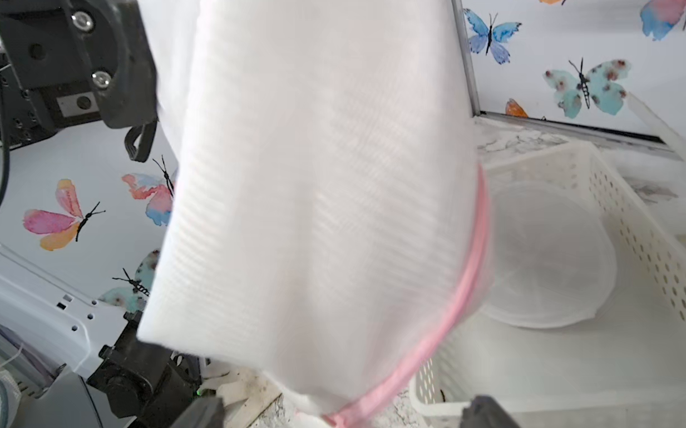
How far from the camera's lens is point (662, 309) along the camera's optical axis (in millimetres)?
378

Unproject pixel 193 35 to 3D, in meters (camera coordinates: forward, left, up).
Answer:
(0.089, 0.036, 0.041)

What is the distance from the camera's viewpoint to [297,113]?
79 mm

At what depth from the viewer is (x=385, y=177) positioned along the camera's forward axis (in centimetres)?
8.3

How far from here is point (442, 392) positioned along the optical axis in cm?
40.2

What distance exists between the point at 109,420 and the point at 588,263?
663 millimetres

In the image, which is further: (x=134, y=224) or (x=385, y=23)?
(x=134, y=224)

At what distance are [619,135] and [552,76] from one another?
154 millimetres

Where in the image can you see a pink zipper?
(467, 282)

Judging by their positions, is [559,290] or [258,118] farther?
[559,290]

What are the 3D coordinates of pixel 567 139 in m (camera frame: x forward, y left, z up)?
(0.670, -0.396, 0.124)

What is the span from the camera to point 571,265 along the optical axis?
40.9 centimetres

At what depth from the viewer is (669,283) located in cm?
36.8

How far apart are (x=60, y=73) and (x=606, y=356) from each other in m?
0.467

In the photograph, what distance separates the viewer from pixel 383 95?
3.14 inches

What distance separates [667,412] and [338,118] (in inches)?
13.71

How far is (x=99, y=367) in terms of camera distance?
395 mm

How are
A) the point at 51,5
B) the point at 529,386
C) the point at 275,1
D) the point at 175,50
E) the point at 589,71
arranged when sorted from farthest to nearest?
the point at 589,71 → the point at 529,386 → the point at 51,5 → the point at 175,50 → the point at 275,1
